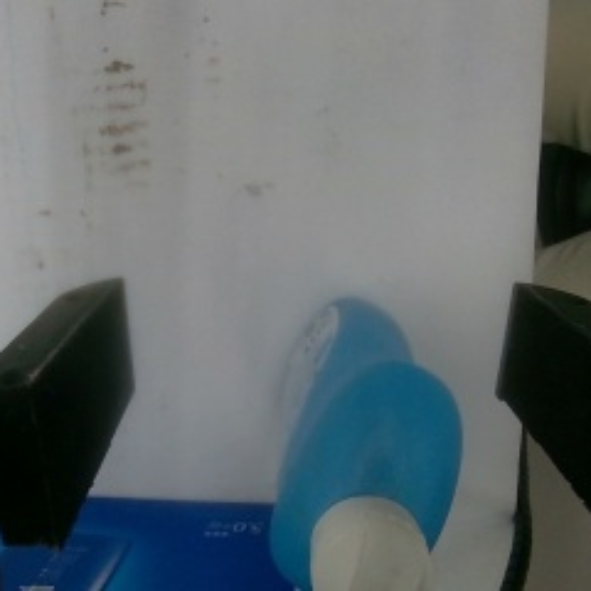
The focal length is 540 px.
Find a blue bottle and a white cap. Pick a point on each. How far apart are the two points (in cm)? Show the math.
Blue bottle: at (370, 469), depth ~ 15.7 cm
White cap: at (370, 555), depth ~ 13.7 cm
Offset across the image ~ 1.6 cm
Depth offset = 15.7 - 13.7 = 2.0 cm
Total distance = sqrt(offset across the image**2 + depth offset**2) = sqrt(1.6**2 + 2.0**2) = 2.6 cm
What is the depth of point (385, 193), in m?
0.308
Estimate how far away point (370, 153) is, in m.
0.305
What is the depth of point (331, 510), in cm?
15.3
